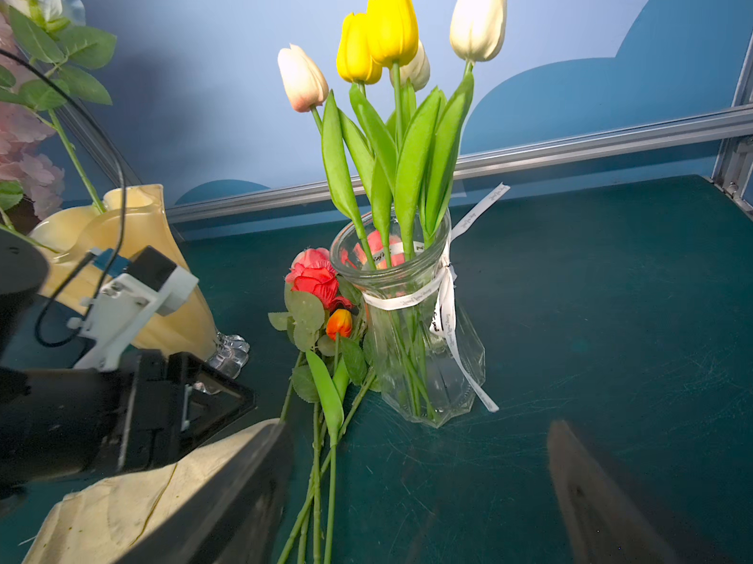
Operator: With scissors working up from the picture's bottom, which of the cream tulip at pixel (417, 70) or the white ribbon at pixel (443, 325) do they reach first?
A. the cream tulip B. the white ribbon
Robot: B
Operator: If this photo were flipped upside down, would the cream tulip at pixel (417, 70) appear below the white ribbon at pixel (443, 325)?
A. yes B. no
Robot: A
